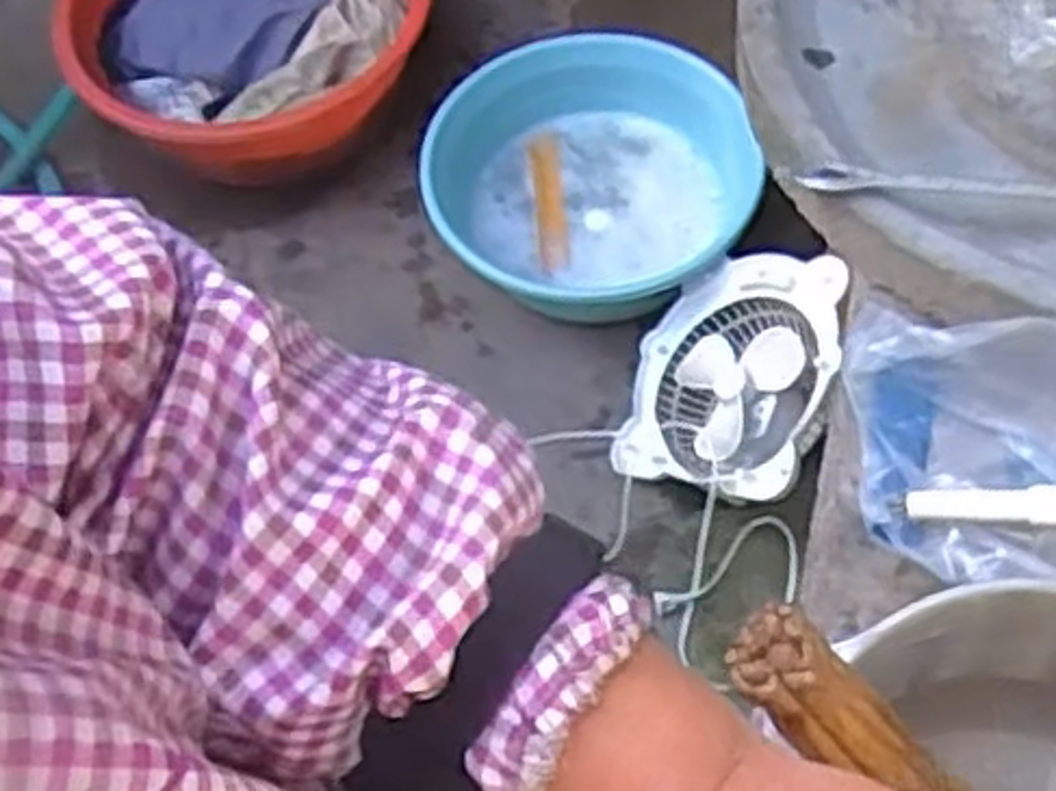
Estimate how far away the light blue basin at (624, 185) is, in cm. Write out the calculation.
Endpoints: (418, 176), (767, 176)
Actual span: about 44.0 cm
Span in pixels = 767 - 418 = 349 px
Focal length: about 1370 px
Distance from the camera = focal length * actual span / span in pixels = 1370 * 44.0 / 349 = 172.7 cm
